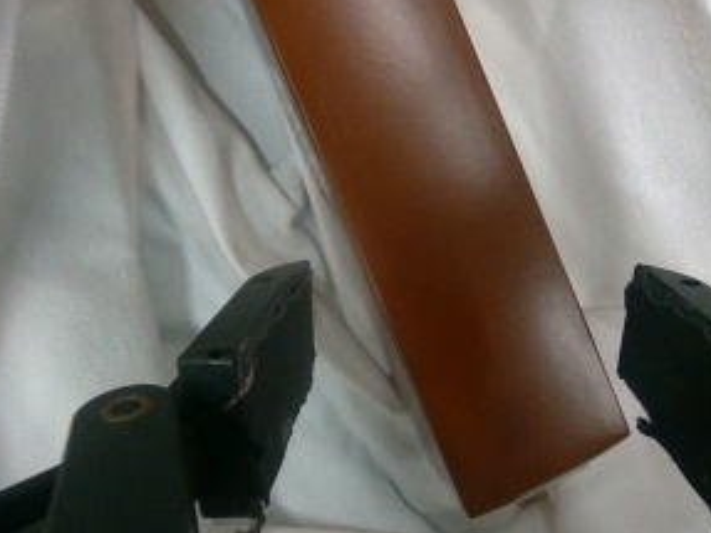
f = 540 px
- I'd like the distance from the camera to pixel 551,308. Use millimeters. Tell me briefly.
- Pixel 551,308 sits 132 millimetres from the camera.
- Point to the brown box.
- 449,229
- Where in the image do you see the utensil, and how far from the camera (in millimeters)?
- I don't see a utensil.
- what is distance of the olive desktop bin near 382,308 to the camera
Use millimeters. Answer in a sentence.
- I'd need a view that shows the olive desktop bin, and this one doesn't.
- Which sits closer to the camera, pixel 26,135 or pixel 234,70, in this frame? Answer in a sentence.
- When pixel 26,135 and pixel 234,70 are compared by distance to the camera, the closer is pixel 26,135.
